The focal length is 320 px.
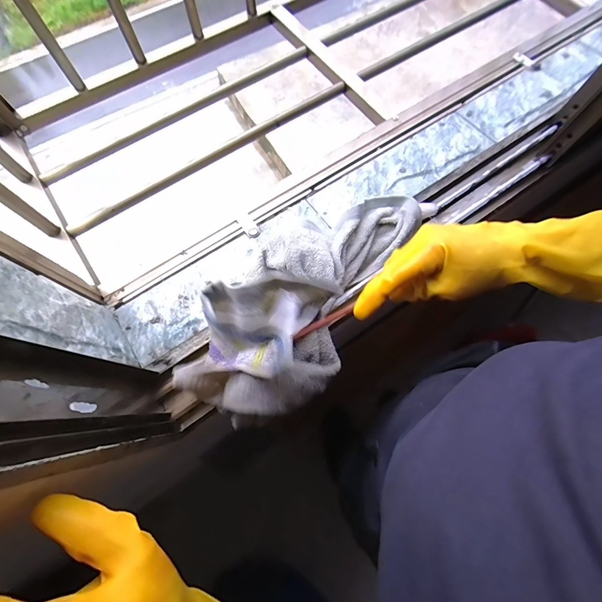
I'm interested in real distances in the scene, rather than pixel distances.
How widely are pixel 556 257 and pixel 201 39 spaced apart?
0.67m

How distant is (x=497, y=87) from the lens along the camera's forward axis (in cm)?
52.9

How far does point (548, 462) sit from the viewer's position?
0.613 ft

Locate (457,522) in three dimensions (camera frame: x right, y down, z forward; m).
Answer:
(0.096, 0.136, 0.193)

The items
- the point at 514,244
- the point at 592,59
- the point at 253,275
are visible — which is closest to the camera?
the point at 514,244

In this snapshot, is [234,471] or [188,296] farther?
[234,471]

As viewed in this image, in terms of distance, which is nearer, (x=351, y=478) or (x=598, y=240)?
(x=598, y=240)

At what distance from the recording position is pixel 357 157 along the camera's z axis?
1.625ft

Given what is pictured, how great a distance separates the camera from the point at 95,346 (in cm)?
30.6

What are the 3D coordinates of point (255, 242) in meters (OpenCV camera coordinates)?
(-0.063, -0.080, 0.431)

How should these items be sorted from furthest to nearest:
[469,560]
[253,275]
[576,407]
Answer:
[253,275] > [576,407] > [469,560]

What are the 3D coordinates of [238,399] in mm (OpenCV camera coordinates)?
(-56, 88, 281)

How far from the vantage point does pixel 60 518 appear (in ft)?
0.56

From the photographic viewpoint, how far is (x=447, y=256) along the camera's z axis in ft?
0.87

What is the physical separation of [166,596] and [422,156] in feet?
1.80

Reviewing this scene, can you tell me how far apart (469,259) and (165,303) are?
344 millimetres

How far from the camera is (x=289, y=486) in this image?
3.284 feet

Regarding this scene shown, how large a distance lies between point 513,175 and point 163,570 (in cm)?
59.4

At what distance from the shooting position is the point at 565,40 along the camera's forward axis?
24.44 inches

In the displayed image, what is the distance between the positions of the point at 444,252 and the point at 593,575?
0.676ft

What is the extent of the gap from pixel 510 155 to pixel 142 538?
0.63 meters

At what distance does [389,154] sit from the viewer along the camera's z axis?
1.569ft

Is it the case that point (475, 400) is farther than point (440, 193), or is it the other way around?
point (440, 193)
